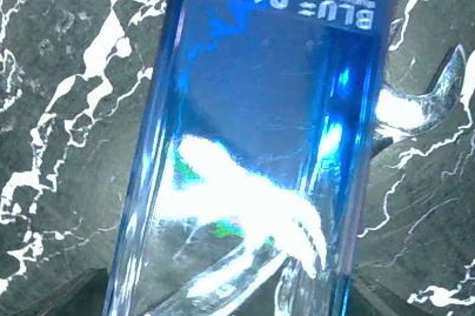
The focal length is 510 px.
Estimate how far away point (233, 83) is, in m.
0.125
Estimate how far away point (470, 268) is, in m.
0.236
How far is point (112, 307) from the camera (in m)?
0.123
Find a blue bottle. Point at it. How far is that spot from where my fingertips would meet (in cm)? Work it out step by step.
Where the fingertips would meet: at (221, 276), depth ≈ 14.9 cm
Blue bottle: at (225, 302), depth ≈ 12.5 cm
Forward = object depth - fingertip depth = 12.5 - 14.9 = -2.4 cm
Right of the fingertips ≈ 0.1 cm
Down from the fingertips ≈ 0.3 cm
Total distance = √(forward² + right² + down²) = √((-2.4)² + 0.1² + 0.3²) = 2.4 cm
